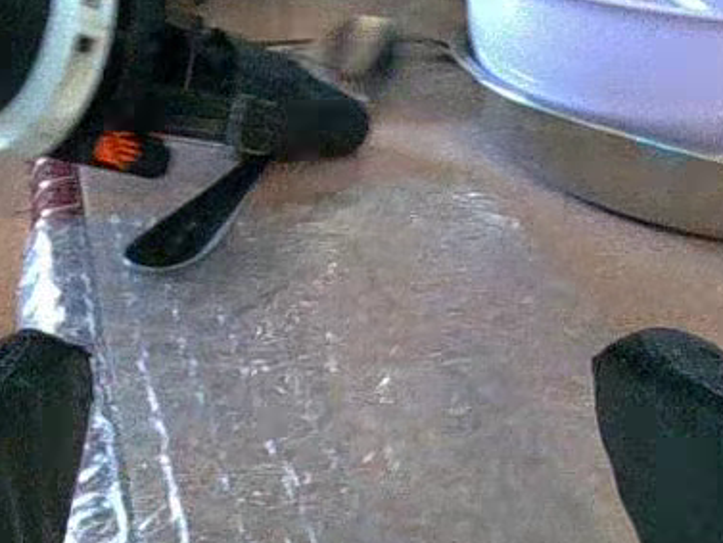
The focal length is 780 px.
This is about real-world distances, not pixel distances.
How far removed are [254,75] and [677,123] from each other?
4.55 inches

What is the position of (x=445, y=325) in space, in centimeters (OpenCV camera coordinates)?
(2.0, 1.3, 18.5)

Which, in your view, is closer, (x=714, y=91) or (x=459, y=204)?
(x=714, y=91)

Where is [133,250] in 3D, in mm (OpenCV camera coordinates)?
(-60, -6, 199)

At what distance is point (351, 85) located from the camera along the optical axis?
0.329 metres

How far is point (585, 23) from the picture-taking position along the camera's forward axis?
0.212 metres

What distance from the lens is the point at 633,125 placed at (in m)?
0.220

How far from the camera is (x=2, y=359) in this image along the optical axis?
80mm

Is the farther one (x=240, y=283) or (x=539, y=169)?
(x=539, y=169)

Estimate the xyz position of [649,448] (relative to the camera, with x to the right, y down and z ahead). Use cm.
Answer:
(3.2, 2.0, 8.8)

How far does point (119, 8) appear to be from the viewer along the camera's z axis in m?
0.172

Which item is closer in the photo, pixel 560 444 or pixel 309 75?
pixel 560 444

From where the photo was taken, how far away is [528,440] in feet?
0.502

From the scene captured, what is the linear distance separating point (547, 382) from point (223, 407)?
7.0 centimetres

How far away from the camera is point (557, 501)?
140 millimetres

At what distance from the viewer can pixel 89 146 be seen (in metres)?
0.181

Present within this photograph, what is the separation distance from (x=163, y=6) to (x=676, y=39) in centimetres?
12.7

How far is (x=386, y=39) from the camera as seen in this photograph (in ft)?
1.175

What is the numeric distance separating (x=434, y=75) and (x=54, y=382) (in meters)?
0.293

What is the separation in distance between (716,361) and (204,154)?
20.4 cm

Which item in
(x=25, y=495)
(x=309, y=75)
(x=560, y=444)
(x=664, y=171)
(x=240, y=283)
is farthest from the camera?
(x=309, y=75)

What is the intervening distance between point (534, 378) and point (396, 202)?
0.287 feet

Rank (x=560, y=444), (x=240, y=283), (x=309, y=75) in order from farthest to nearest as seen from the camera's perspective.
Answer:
(x=309, y=75)
(x=240, y=283)
(x=560, y=444)
